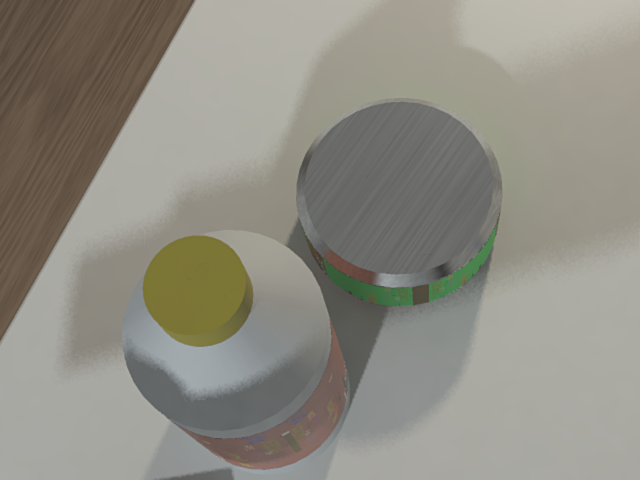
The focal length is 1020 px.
1. Compute the depth of the can at pixel [399, 201] in camera coordinates. Answer in inches.
16.3 in
2. What's the camera depth reading for the bottle at pixel [238, 350], in inches?
12.0 in
3. what is distance of the point at [590, 308] to the camera
Answer in inches.
16.8 in
4. Guess how far the point at [296, 282] is from the lens. Answer in inches.
12.8 in
5. How far does the camera sit from the point at [43, 47], in inches?
58.5 in
6. Between the bottle at pixel [238, 350] and the can at pixel [399, 201], what's the distance, in inches?
5.2 in
7. Estimate the camera's range to the point at [476, 416]. Answer in inches.
16.3 in
